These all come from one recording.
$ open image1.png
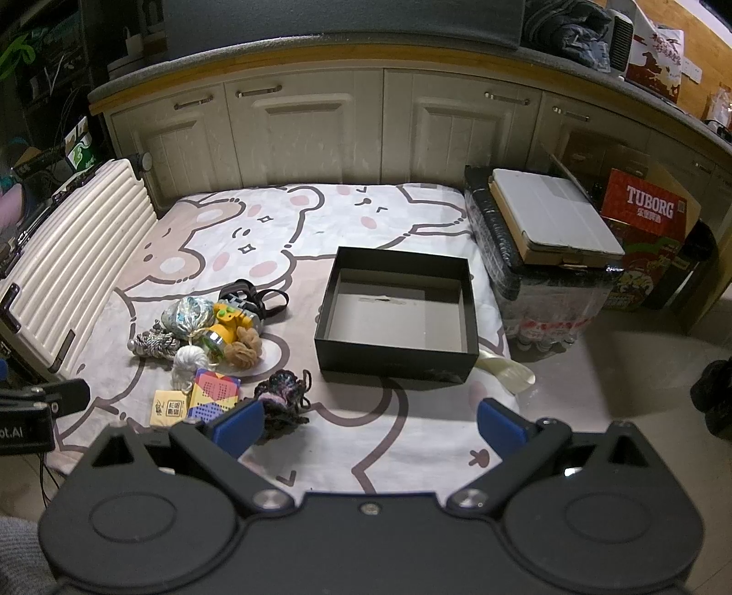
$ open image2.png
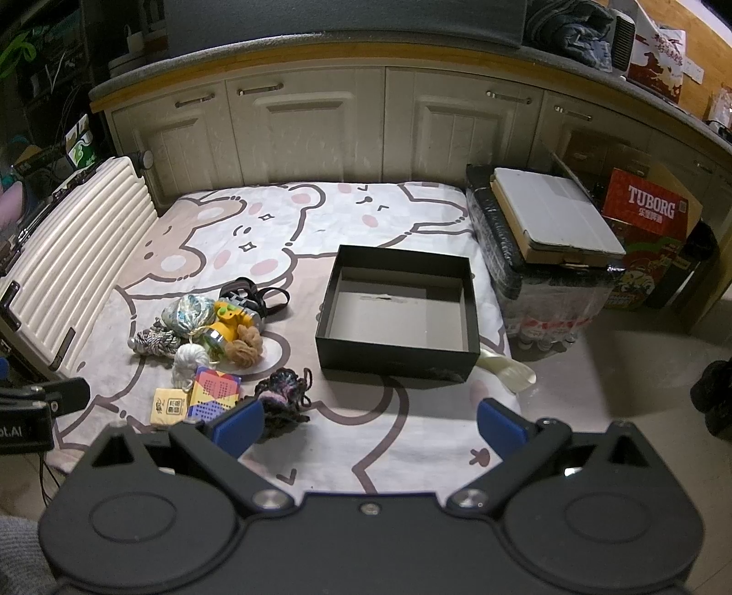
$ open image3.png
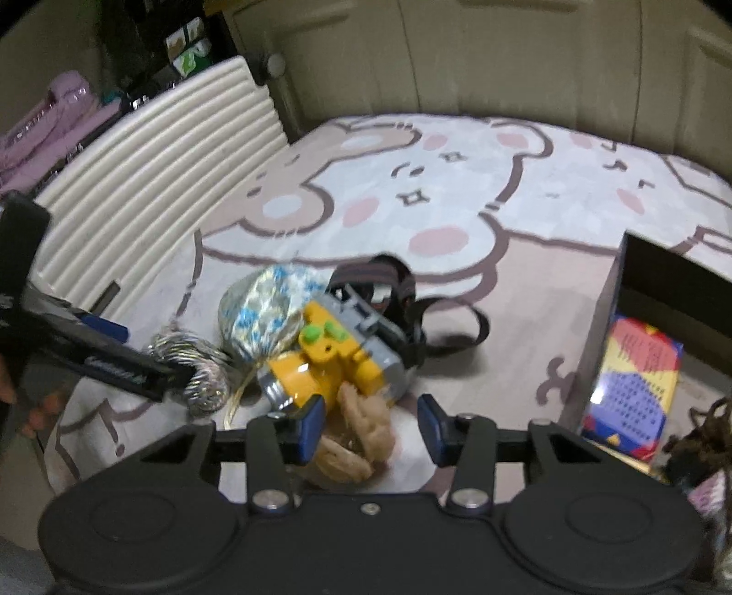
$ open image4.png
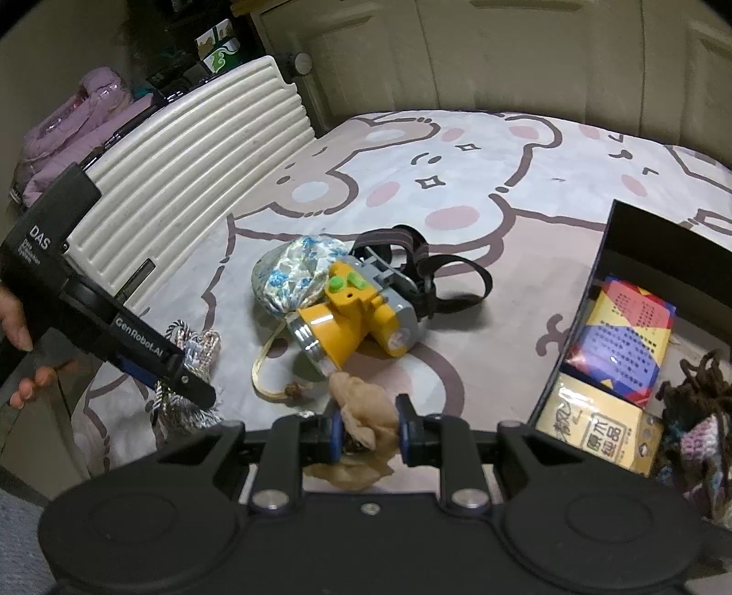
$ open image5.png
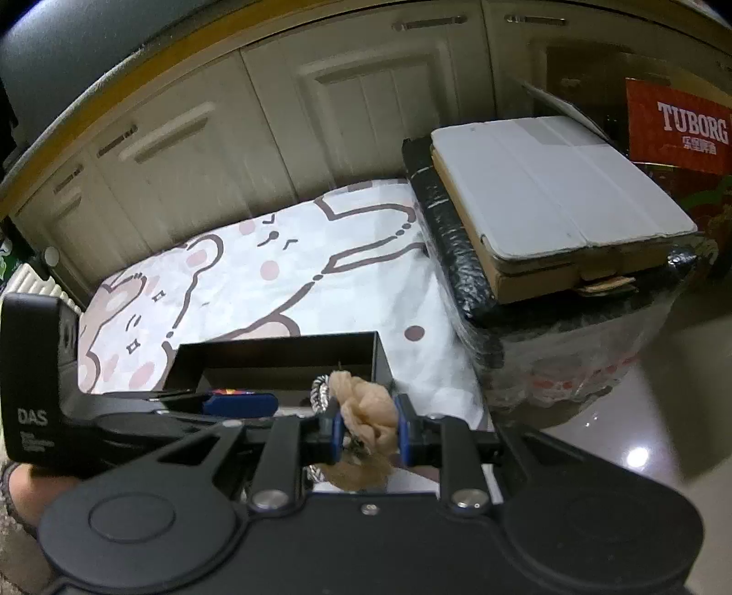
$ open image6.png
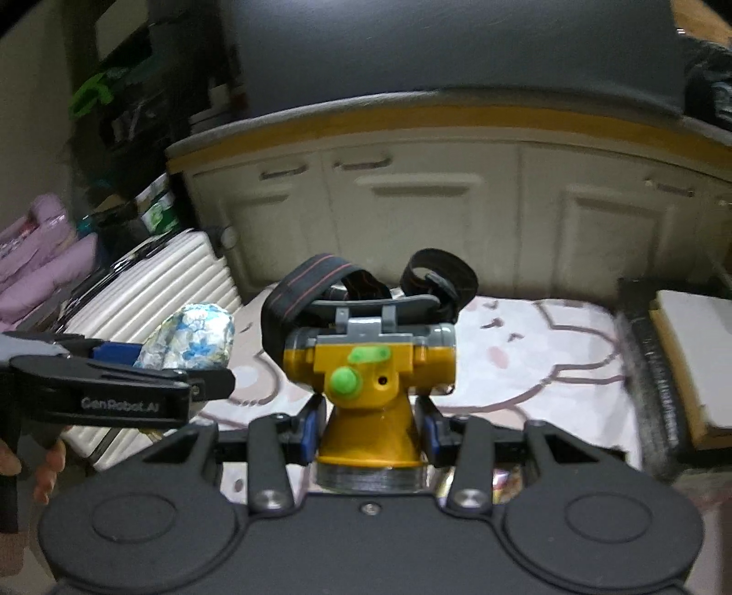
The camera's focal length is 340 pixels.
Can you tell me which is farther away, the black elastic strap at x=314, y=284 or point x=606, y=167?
Point x=606, y=167
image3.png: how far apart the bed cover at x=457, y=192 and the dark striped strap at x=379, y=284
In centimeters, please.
Approximately 18.1 cm
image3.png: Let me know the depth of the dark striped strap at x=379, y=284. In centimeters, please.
Approximately 20.5 cm
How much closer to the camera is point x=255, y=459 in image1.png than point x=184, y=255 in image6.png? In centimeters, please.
19.6 cm
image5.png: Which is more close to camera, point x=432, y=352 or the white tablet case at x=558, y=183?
The white tablet case at x=558, y=183
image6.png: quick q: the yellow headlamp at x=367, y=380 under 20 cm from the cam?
Yes
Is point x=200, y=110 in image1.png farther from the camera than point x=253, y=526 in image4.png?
Yes
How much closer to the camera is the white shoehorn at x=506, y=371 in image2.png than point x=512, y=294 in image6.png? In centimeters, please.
16.6 cm
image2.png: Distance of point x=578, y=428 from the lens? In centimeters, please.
Approximately 55.3 cm
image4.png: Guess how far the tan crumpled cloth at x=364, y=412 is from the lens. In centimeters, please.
Approximately 11.5 cm
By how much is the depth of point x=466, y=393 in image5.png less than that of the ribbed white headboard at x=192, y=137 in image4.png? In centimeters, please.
11.5 cm
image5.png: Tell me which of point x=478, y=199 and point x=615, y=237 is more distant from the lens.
Point x=478, y=199
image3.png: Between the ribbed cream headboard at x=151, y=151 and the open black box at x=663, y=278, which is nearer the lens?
The open black box
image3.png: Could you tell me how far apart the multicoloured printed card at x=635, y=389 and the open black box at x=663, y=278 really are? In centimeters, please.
Approximately 7.7 cm
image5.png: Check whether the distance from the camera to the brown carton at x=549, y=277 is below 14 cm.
No
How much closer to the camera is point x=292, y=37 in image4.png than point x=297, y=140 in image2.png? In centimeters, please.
18.6 cm
